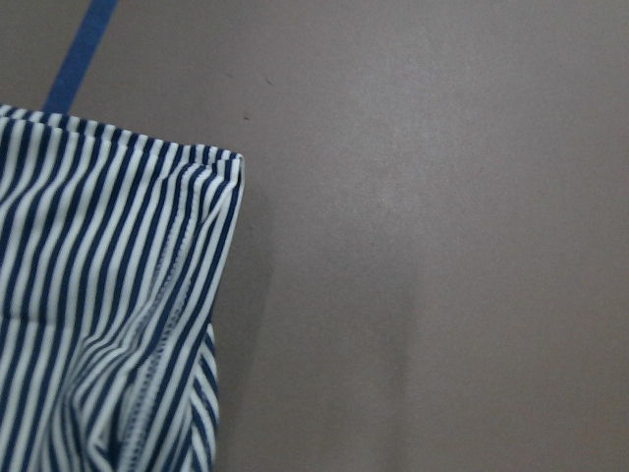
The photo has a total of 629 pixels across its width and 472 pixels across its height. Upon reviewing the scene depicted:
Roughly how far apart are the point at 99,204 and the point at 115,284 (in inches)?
1.31

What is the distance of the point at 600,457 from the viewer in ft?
0.695

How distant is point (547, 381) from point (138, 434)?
179mm

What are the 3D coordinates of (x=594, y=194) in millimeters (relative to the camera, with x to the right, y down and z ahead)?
(147, -21, 240)

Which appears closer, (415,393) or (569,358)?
(415,393)

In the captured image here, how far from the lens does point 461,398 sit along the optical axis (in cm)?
20.2

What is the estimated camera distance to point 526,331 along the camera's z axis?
0.216 m

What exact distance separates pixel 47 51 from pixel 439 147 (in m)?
0.181

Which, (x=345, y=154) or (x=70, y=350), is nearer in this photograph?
(x=70, y=350)

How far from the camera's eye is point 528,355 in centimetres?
21.4

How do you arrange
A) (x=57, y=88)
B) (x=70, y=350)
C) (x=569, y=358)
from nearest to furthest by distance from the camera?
(x=70, y=350) → (x=57, y=88) → (x=569, y=358)

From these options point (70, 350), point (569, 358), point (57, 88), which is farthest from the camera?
point (569, 358)

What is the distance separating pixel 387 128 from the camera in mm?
220

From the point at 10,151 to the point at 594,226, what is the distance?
0.271 meters

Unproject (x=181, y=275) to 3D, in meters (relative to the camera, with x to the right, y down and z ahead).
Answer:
(-0.053, 0.016, 0.180)

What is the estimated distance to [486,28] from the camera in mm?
245

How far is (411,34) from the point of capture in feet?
0.766

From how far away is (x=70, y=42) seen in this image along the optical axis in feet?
0.639

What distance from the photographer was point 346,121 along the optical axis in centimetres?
21.6

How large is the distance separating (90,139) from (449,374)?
0.183 metres

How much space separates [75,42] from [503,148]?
0.679 ft

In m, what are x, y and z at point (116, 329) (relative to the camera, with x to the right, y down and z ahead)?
(-0.075, 0.036, 0.172)

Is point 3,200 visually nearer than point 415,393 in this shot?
Yes
